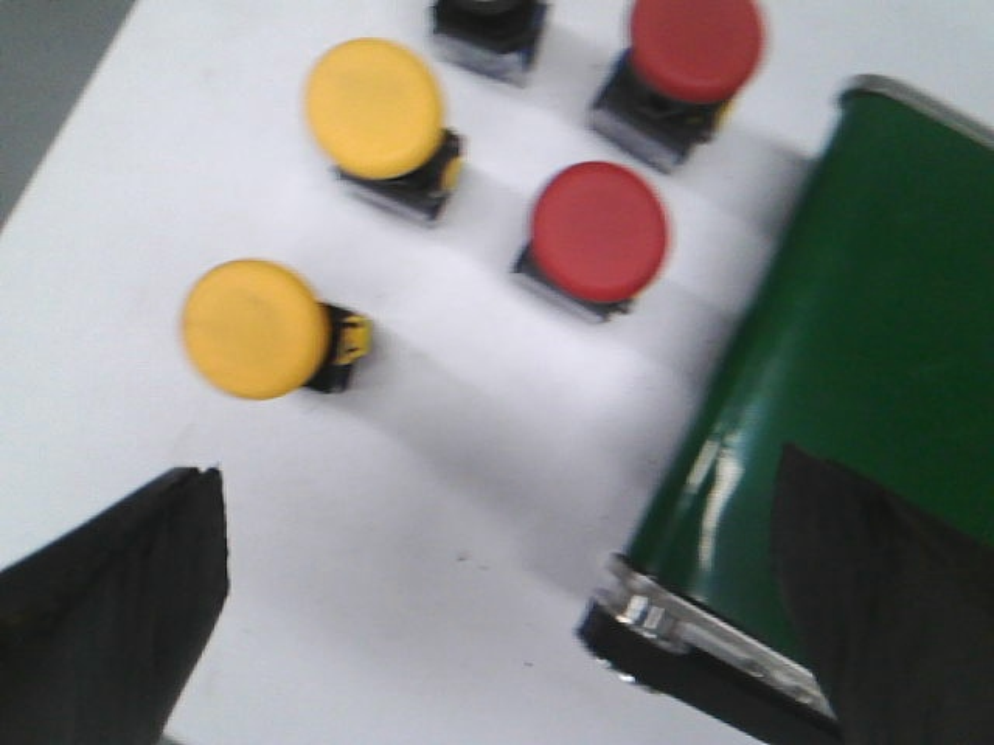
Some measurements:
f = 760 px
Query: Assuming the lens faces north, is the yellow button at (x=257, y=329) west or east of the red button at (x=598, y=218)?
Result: West
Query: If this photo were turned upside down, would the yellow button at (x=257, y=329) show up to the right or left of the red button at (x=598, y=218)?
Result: Right
